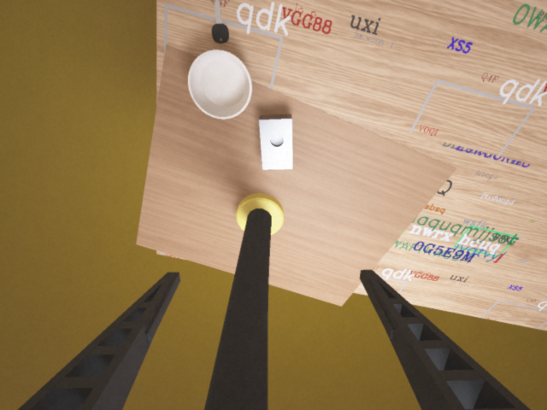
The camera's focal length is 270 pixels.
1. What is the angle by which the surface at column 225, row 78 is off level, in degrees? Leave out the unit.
0
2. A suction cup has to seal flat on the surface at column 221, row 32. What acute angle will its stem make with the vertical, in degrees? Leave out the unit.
0
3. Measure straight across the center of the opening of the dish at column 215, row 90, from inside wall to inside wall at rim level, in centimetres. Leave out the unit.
8
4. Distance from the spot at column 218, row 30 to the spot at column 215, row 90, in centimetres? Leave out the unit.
8
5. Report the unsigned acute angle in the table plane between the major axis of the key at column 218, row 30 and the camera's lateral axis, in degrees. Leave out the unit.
90
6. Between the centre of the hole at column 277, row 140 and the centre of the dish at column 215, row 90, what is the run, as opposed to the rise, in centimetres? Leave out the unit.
11
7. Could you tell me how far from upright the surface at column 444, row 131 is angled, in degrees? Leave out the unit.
90
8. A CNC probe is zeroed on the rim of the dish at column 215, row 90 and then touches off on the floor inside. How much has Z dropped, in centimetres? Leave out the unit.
3
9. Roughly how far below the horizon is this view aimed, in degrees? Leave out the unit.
58
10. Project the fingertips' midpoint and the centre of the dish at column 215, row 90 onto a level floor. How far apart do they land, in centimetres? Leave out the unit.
9
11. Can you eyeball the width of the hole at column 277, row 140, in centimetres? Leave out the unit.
2
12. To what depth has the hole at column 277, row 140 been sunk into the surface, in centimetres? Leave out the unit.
1
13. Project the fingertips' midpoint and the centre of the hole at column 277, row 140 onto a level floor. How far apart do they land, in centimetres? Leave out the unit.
6
